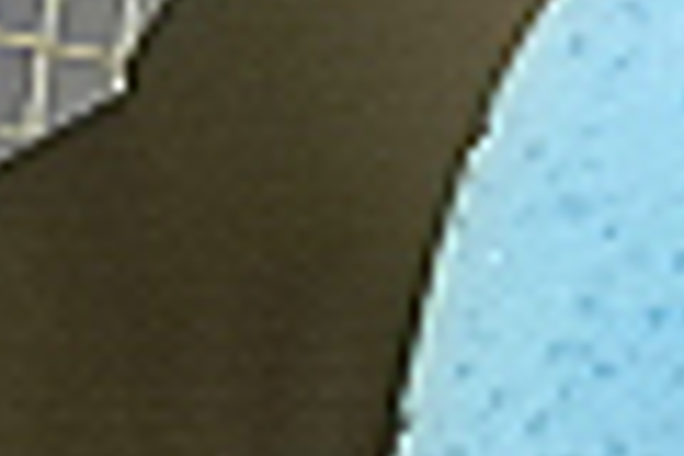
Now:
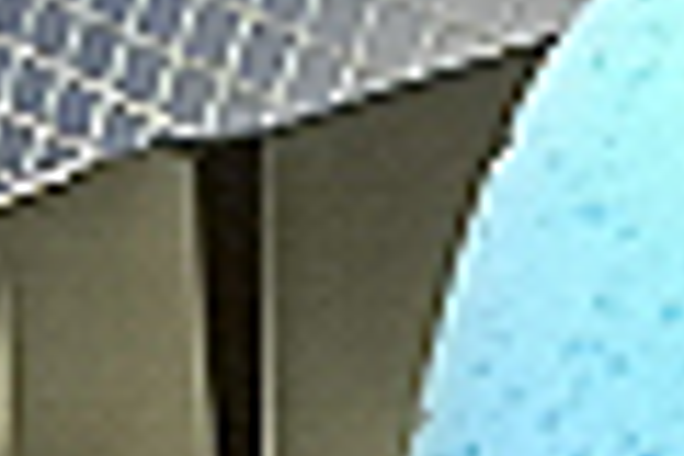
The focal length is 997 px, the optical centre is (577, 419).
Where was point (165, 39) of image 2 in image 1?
out of view
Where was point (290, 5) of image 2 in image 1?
out of view
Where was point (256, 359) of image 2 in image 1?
out of view
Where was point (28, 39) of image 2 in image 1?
out of view
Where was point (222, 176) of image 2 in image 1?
out of view
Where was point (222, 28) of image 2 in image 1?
out of view
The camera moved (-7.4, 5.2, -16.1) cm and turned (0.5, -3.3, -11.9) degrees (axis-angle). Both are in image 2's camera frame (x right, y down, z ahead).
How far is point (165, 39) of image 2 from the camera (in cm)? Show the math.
Match in image 1: out of view, so can't triangulate
Depth by eye ≈ 81.2 cm
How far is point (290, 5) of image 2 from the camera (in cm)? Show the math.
Match in image 1: out of view, so can't triangulate
Depth by eye ≈ 77.4 cm
